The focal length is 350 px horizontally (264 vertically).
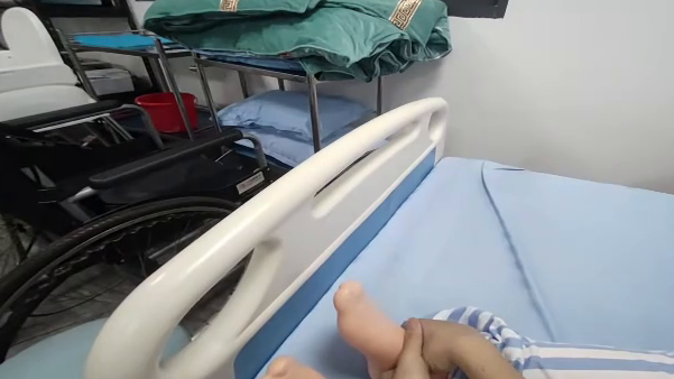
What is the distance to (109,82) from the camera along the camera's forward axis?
6.204ft

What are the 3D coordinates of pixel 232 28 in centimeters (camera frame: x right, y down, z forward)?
(-32.2, -66.2, 109.8)

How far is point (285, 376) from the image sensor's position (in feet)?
1.00

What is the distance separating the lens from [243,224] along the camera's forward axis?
343 mm

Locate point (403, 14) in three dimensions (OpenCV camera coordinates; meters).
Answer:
(0.184, -0.649, 0.902)

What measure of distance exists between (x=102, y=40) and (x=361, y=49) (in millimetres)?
1576

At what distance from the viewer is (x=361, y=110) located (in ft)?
4.62

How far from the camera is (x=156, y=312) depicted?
296 millimetres

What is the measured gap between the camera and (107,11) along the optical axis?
186.2 cm

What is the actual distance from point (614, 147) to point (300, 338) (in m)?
1.48

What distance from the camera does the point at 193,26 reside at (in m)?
1.13

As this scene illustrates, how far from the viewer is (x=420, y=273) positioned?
0.56 m

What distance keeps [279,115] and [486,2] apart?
35.07 inches

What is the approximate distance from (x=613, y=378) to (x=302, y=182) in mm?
422

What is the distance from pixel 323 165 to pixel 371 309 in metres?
0.22

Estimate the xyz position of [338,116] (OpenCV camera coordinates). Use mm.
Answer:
(10, -367, 1314)

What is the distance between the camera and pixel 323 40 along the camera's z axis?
2.607 ft

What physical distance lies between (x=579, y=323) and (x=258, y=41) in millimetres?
1147
